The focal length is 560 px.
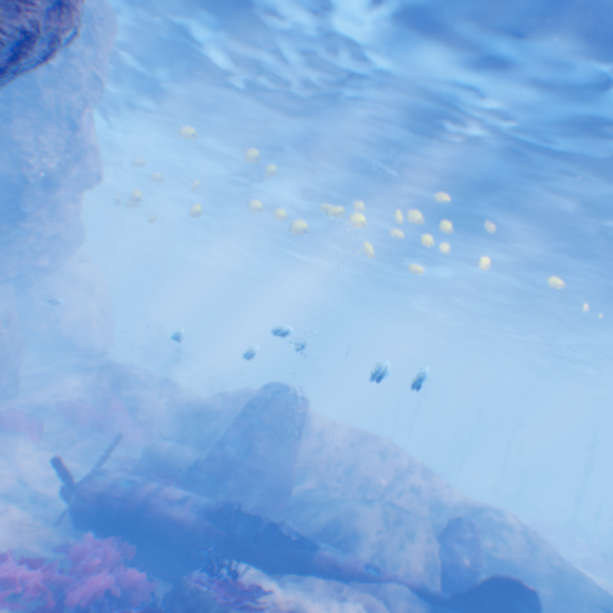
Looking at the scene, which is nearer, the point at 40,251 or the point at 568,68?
the point at 568,68

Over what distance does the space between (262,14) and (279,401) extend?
437 inches

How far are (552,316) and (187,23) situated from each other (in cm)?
2452

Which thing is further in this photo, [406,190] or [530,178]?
[406,190]

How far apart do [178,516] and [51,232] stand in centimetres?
1170

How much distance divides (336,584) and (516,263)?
18307mm

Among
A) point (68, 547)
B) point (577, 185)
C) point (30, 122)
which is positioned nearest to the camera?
point (68, 547)

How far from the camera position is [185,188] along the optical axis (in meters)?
37.2

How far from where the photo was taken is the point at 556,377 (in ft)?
170

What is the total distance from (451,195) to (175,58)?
10.7 meters

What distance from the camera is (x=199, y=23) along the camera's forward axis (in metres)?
16.9

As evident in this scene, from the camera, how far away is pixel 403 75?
14861mm

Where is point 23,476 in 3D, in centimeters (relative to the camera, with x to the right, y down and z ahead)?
(-721, 447, 1549)

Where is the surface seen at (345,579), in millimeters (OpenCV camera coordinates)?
(909, 5910, 11811)

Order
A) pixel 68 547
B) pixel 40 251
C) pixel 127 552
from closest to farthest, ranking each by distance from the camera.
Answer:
pixel 68 547
pixel 127 552
pixel 40 251

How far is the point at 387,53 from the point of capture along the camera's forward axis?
1423 centimetres

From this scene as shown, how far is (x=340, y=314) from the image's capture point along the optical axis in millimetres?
68774

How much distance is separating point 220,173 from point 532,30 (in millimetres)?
21420

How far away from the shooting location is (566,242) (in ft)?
67.6

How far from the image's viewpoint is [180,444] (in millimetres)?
17793

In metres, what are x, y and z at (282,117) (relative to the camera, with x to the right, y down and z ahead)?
(-0.68, -6.74, 20.60)

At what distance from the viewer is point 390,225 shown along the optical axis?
27.4m
